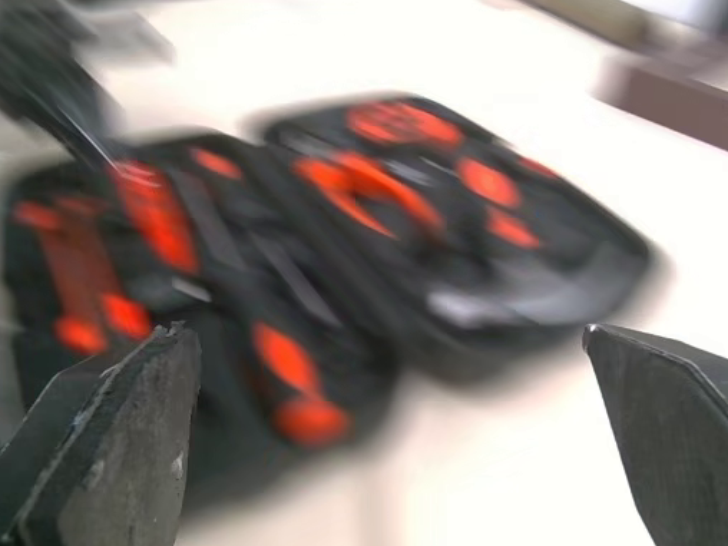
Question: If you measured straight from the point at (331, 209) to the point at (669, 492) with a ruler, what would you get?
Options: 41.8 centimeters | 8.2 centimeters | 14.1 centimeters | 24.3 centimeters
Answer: 24.3 centimeters

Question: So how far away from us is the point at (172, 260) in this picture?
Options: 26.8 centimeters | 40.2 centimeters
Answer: 26.8 centimeters

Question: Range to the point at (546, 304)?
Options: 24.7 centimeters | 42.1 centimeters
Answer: 24.7 centimeters

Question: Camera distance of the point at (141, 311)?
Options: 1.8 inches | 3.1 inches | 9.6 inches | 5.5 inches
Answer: 9.6 inches

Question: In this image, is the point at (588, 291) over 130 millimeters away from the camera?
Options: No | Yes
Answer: Yes

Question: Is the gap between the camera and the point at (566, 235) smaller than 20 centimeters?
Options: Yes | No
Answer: No

